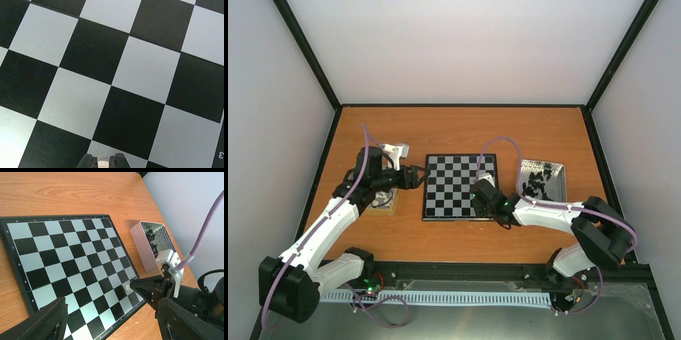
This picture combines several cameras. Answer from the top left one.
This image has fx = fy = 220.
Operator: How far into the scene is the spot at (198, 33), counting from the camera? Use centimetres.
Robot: Maybe 13.4 cm.
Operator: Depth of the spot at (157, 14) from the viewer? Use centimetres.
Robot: Close to 13.6 cm.
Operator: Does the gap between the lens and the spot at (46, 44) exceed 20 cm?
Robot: nope
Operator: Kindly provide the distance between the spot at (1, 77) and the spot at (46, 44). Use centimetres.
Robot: Best guess: 3.1 cm.
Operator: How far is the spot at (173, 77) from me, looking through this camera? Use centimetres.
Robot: It's about 12.8 cm away.
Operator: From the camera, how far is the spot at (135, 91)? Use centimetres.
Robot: 12.5 cm from the camera.
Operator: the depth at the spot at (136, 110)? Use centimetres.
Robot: About 12.2 cm from the camera.
